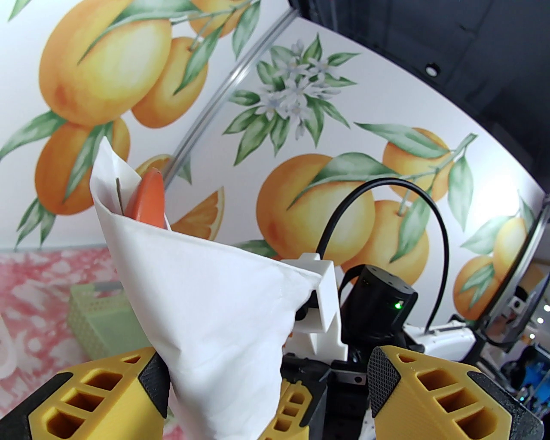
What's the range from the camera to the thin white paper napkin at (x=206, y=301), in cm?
8 cm
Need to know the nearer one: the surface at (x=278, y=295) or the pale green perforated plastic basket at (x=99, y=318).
the surface at (x=278, y=295)
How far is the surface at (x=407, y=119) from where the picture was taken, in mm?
686 mm
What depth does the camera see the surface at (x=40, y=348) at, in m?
0.32 m
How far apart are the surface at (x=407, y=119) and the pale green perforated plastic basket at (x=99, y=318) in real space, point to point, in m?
0.89 m
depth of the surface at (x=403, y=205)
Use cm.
69 cm
